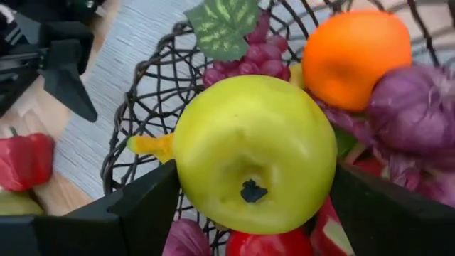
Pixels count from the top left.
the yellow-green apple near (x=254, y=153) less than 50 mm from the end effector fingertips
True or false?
true
